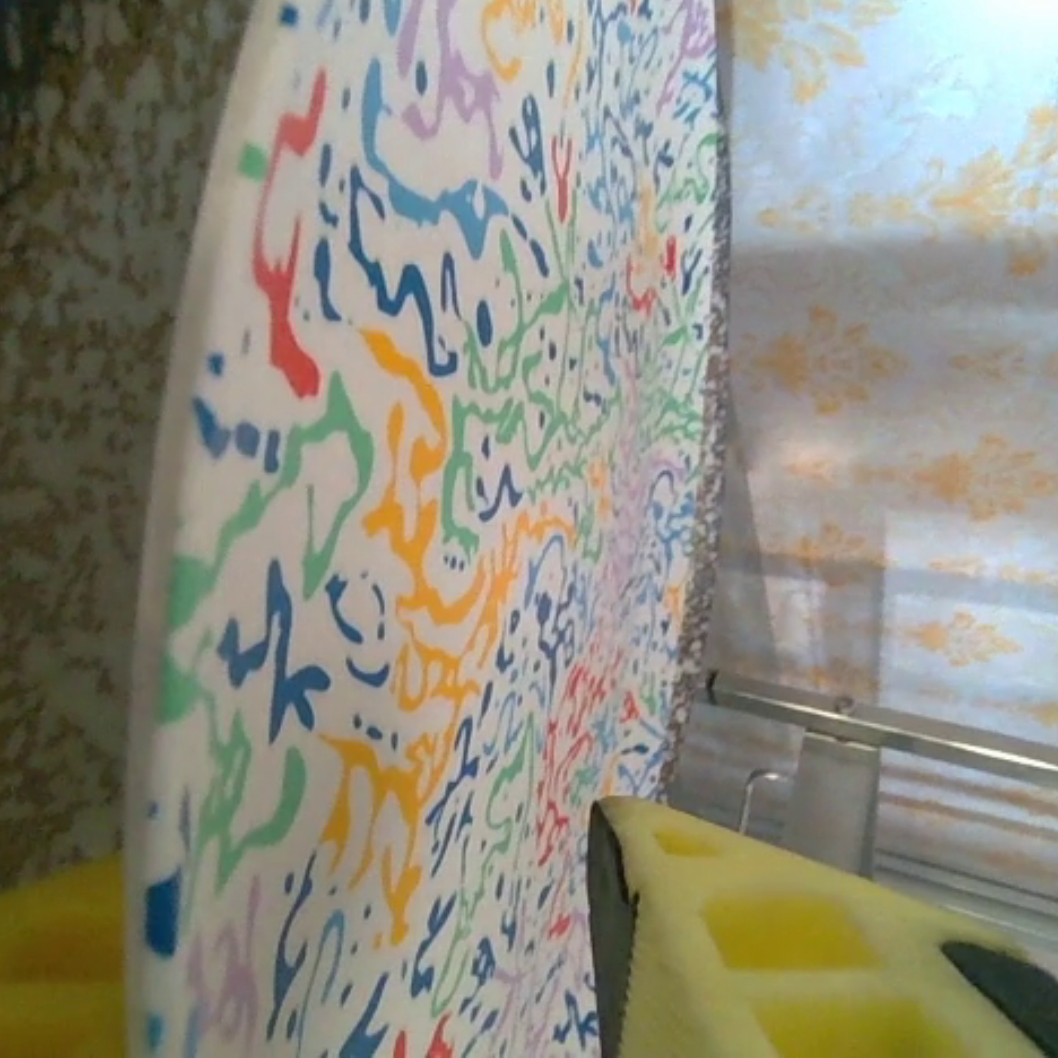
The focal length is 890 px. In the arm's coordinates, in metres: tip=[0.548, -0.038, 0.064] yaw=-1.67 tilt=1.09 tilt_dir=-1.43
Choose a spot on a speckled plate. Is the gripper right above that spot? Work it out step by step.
Speckled plate: pixel (428, 577)
Where the gripper would land: (392, 831)
Offset right in the picture ≈ 0.010 m
Offset up in the picture ≈ 0.026 m
Picture right, in the arm's axes = (cos(yaw), sin(yaw)) = (cos(-1.67), sin(-1.67)) = (-0.099, -0.995)
Picture up, in the arm's axes = (-sin(yaw), cos(yaw)) = (0.995, -0.099)
Move = offset right * picture right + offset up * picture up = 0.010 * (-0.099, -0.995) + 0.026 * (0.995, -0.099) = (0.025, -0.013) m
New position = tip + move = (0.548, -0.038) + (0.025, -0.013) = (0.573, -0.051) m
Length of the move = sqrt(0.025^2 + (-0.013)^2) = 0.028 m
Lined up (within 0.02 m)? 0.028 >= 0.02, so no
